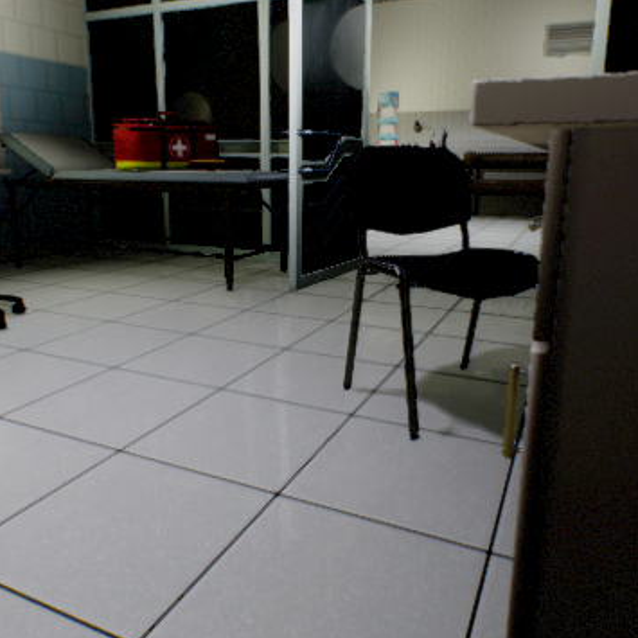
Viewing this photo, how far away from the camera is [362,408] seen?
1920 millimetres

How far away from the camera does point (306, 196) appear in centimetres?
355

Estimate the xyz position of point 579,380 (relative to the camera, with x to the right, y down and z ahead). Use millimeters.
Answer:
(298, 67, 668)

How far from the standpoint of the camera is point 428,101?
8948 mm

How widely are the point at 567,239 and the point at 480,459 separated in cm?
109

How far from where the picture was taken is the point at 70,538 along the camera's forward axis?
1.26m

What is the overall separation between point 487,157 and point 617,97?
8779 millimetres

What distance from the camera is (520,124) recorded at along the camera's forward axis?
555 mm

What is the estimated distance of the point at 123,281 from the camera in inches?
152

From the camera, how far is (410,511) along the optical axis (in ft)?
4.50

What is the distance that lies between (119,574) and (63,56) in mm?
4836

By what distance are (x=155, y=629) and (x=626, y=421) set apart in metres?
0.84

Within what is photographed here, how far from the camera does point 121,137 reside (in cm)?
381

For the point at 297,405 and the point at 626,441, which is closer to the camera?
the point at 626,441

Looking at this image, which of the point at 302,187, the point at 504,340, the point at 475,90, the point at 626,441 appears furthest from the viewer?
the point at 302,187

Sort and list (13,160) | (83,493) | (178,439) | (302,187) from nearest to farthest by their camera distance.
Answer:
(83,493) < (178,439) < (302,187) < (13,160)

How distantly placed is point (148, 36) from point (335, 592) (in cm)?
480

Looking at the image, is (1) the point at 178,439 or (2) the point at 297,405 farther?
(2) the point at 297,405

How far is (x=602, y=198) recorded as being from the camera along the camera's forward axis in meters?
0.61

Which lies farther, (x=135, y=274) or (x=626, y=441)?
(x=135, y=274)

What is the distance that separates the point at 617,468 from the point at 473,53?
912cm

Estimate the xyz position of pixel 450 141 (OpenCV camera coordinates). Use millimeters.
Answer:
(2075, -2846, 8969)

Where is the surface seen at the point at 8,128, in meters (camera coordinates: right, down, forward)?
(-2.42, -1.50, 4.37)
